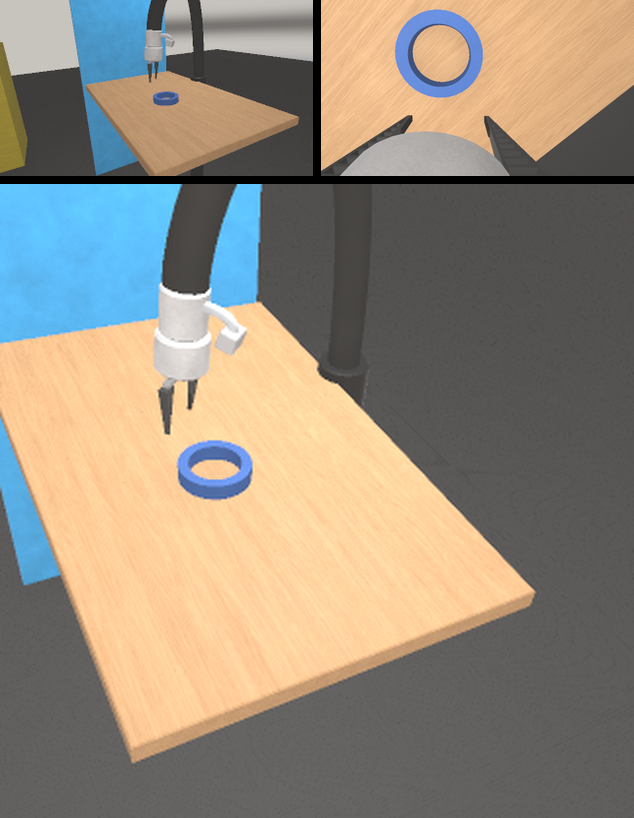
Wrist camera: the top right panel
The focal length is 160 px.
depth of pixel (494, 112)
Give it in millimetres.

Estimated at 253 millimetres.

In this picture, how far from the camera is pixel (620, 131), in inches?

44.7 inches, roughly.

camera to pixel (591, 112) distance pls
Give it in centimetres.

Its depth is about 27.8 centimetres.

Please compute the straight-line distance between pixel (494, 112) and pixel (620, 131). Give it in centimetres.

My estimate is 128.0 centimetres.

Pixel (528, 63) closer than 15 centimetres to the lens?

no

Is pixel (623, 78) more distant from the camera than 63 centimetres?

no

